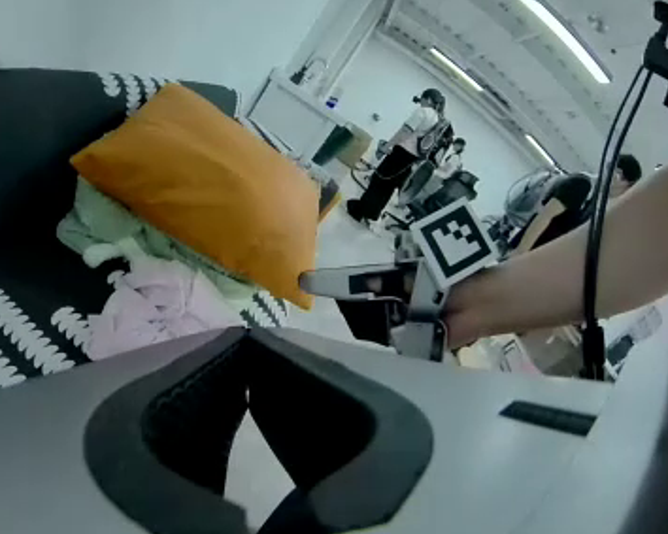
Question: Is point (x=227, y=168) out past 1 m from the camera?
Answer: Nope

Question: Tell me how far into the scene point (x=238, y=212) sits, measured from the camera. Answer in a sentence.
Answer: Point (x=238, y=212) has a depth from the camera of 0.473 m.

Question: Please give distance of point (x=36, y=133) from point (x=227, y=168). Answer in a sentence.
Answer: The Euclidean distance from point (x=36, y=133) to point (x=227, y=168) measures 0.342 m.

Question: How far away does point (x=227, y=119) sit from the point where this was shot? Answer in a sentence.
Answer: The image puts point (x=227, y=119) at a depth of 0.540 m.

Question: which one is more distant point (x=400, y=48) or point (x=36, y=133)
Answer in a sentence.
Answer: Checking point (x=400, y=48) against point (x=36, y=133), the farther from the camera turns out to be point (x=400, y=48).

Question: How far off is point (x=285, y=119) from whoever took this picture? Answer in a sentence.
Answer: The camera is separated from point (x=285, y=119) by 1.326 m.

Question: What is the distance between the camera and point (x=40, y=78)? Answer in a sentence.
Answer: From the lens, point (x=40, y=78) is about 0.216 m away.

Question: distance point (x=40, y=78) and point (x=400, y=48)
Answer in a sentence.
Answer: The 3D distance between point (x=40, y=78) and point (x=400, y=48) comes to 5.238 m.

